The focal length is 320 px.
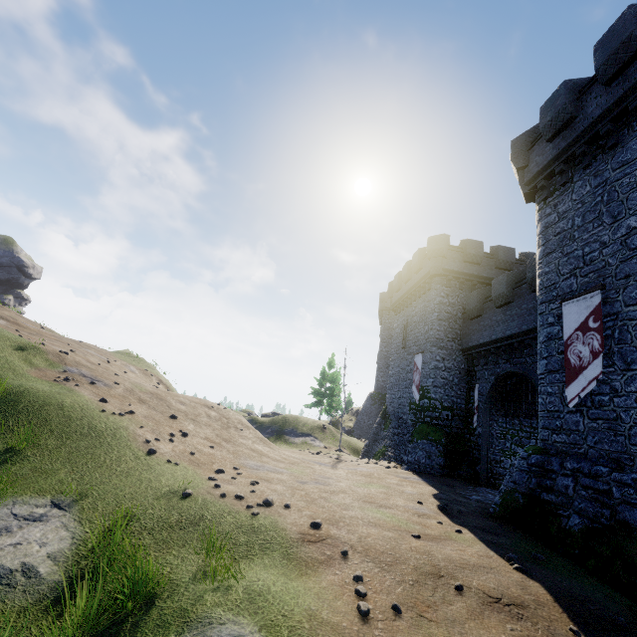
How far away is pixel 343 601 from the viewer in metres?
5.39

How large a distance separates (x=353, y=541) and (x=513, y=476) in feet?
25.9

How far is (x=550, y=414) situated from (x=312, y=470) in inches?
395

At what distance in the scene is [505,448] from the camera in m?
19.4

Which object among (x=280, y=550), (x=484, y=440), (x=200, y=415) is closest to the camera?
(x=280, y=550)

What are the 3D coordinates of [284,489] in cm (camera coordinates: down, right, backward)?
(564, -114, -1053)

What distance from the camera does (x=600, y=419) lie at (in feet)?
32.3

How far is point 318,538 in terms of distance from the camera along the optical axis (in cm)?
727

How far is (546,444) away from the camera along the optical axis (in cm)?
1164

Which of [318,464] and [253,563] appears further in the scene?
[318,464]

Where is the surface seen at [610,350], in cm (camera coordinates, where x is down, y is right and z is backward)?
(101, 911, -994)

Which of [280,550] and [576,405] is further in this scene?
[576,405]

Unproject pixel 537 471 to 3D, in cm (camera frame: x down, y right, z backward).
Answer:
(539, 774, -1123)

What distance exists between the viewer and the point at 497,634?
5.21 meters

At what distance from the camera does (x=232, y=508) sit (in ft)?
27.2

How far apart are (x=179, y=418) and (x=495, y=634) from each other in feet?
45.1

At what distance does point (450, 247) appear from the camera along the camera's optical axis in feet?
81.8

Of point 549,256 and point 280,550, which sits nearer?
point 280,550

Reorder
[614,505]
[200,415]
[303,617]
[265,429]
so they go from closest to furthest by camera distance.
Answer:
[303,617], [614,505], [200,415], [265,429]

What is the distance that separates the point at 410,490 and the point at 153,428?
36.3 feet

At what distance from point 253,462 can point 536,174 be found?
1784 cm

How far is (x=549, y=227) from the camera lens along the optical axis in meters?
13.6

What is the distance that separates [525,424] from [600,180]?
1461cm
